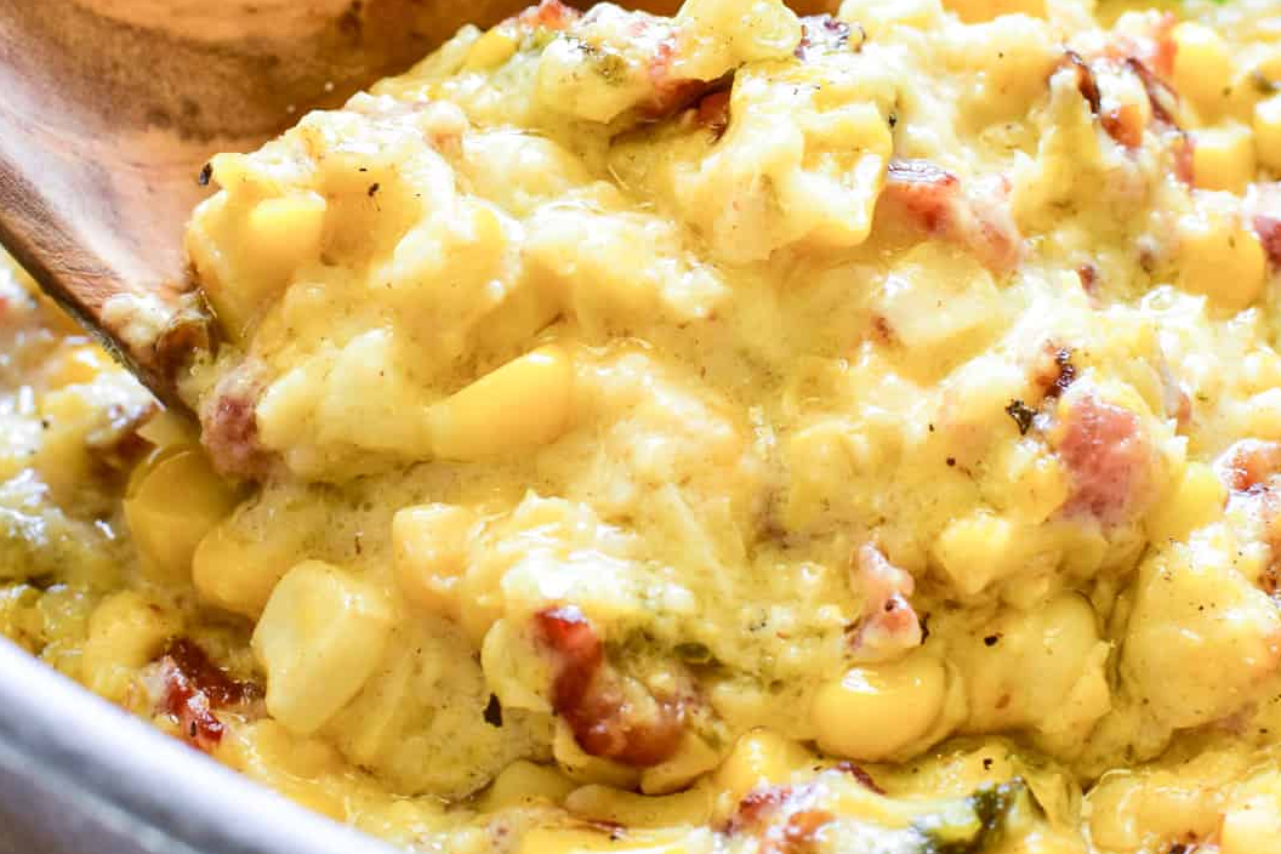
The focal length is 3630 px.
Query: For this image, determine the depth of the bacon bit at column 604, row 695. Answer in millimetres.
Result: 209
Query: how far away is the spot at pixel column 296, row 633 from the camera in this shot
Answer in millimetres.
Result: 214
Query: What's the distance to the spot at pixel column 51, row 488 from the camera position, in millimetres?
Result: 239
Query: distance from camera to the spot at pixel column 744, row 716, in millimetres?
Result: 213
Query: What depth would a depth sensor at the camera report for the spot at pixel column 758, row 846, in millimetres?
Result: 207
